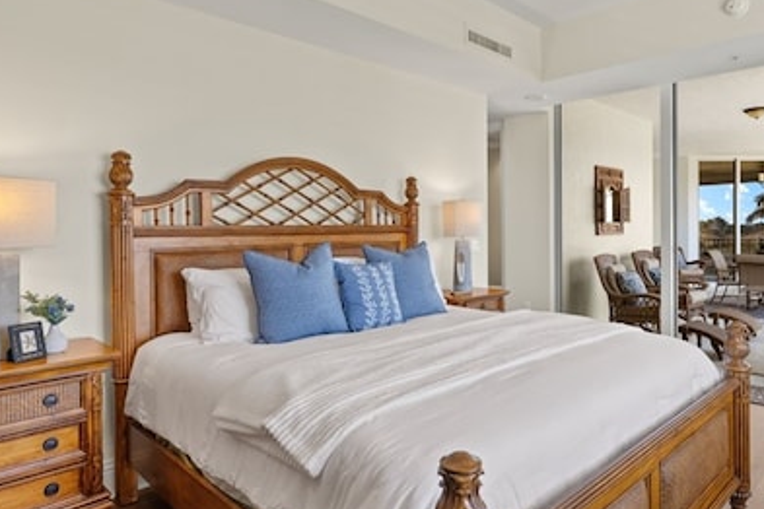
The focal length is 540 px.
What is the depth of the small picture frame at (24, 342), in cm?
214.6
